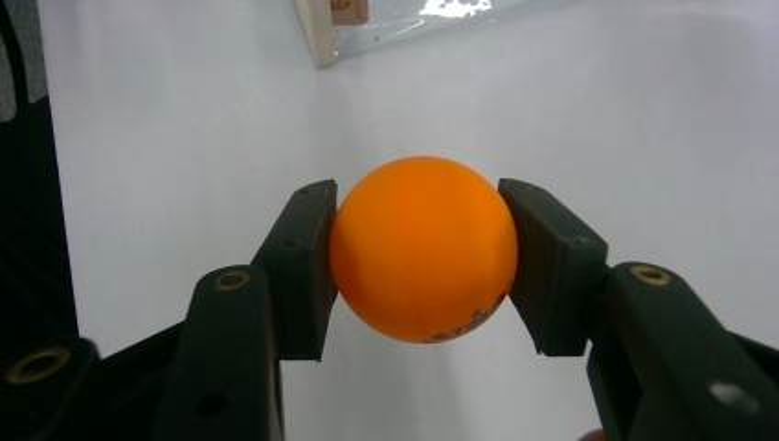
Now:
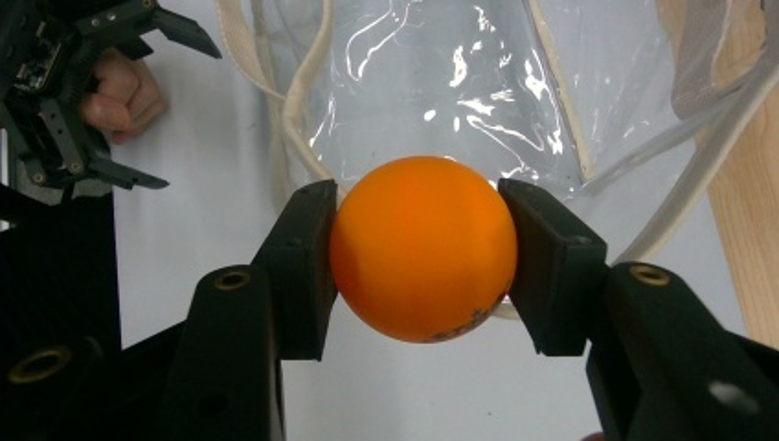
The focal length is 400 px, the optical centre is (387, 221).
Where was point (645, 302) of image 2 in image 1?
on the gripper
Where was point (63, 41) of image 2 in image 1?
out of view
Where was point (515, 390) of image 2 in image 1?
[682, 234]
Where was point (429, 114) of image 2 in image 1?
out of view
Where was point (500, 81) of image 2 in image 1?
out of view
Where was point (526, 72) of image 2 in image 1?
out of view
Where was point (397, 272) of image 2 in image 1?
moved
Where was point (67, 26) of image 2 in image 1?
out of view
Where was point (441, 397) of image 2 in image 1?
hidden
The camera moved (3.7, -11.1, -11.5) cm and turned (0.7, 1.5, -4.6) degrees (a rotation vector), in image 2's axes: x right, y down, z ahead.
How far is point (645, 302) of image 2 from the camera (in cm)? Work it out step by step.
Match in image 1: it moves with the camera, so can't triangulate
Depth: about 6.4 cm
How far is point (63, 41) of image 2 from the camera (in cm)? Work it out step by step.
Match in image 1: out of view, so can't triangulate
Depth: about 24.6 cm
